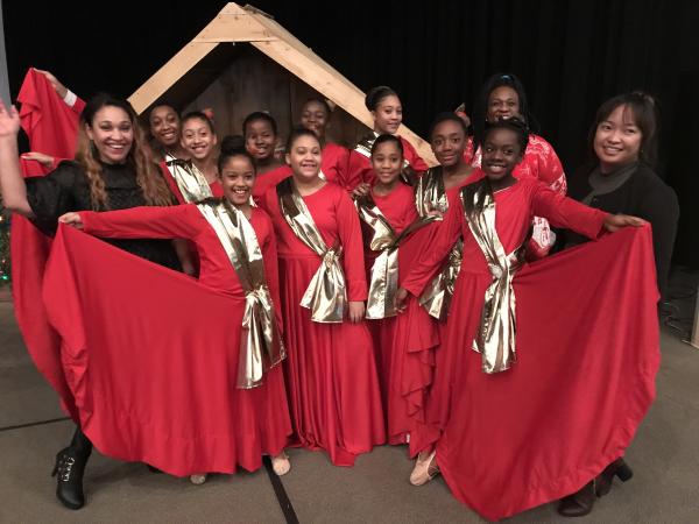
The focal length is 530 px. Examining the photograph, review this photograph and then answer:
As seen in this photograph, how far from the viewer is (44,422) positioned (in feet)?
8.82

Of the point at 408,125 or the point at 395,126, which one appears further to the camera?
the point at 408,125

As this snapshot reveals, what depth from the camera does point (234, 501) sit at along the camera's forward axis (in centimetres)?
208

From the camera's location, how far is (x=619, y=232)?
1.63 meters

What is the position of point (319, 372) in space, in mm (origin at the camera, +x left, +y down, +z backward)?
(131, 487, -2336)

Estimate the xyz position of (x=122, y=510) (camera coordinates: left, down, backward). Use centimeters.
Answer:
(87, 96, -204)

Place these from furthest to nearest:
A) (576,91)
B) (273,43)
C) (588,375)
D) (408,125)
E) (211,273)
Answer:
(408,125)
(576,91)
(273,43)
(211,273)
(588,375)

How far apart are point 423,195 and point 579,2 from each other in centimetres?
272

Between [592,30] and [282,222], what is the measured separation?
311 centimetres

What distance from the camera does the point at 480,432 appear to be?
2.01 metres

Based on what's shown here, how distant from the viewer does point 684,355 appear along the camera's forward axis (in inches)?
132

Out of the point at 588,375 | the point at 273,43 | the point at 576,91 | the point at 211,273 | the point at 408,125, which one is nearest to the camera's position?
the point at 588,375

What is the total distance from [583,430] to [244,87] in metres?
2.76

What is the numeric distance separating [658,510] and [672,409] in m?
0.90

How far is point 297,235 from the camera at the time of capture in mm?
2193

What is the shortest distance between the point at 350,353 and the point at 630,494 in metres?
1.25

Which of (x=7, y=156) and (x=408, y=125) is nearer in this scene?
(x=7, y=156)

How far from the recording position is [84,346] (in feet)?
6.25

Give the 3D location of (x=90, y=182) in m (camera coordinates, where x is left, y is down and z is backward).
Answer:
(0.95, -0.29, -1.93)

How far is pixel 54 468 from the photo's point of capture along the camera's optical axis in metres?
2.25

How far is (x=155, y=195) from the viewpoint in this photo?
204 centimetres

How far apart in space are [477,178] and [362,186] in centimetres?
53

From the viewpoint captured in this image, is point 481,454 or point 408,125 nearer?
point 481,454
